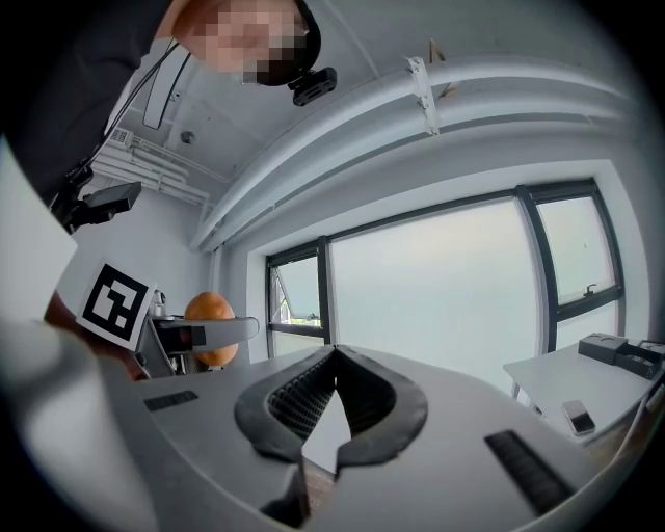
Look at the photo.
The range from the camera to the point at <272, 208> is 1.32 metres.
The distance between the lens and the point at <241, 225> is 1.41 metres.
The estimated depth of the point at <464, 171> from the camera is 0.65 metres.
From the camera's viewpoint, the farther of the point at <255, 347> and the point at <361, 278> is the point at <255, 347>.
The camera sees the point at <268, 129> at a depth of 1.47 metres.
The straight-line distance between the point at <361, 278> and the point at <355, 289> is 0.10 metres.
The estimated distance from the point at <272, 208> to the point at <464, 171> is 1.45 metres.
